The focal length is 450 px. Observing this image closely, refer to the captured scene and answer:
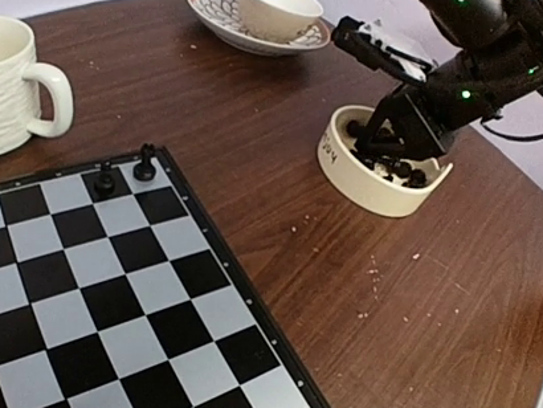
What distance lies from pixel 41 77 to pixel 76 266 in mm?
145

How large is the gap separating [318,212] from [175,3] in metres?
0.419

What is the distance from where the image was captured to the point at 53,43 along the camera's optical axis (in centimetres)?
44.8

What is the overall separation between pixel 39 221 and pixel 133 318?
0.096m

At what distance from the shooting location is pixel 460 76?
0.336 m

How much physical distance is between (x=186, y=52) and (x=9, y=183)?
11.77 inches

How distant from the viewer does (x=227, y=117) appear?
0.448 meters

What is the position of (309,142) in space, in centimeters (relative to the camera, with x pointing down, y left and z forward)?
(-6.5, -4.0, 46.6)

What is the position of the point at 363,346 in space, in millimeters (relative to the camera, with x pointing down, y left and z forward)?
(104, -69, 315)

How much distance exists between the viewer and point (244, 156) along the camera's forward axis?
413mm

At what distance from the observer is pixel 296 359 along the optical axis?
0.270 m

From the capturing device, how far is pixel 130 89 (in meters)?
0.430

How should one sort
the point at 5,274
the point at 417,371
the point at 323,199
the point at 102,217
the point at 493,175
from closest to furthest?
the point at 5,274
the point at 102,217
the point at 417,371
the point at 323,199
the point at 493,175

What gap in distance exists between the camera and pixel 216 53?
0.535 metres

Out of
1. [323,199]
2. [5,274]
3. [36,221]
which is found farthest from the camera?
[323,199]

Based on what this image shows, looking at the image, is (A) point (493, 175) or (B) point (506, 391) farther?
(A) point (493, 175)

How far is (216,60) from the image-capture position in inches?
20.60

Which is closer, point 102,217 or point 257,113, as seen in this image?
point 102,217

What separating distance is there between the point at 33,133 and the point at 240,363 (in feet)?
0.809

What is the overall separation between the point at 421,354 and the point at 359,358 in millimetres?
60

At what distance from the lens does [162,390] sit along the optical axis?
22.7 centimetres

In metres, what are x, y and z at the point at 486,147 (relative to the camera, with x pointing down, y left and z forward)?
(-0.092, -0.333, 0.637)
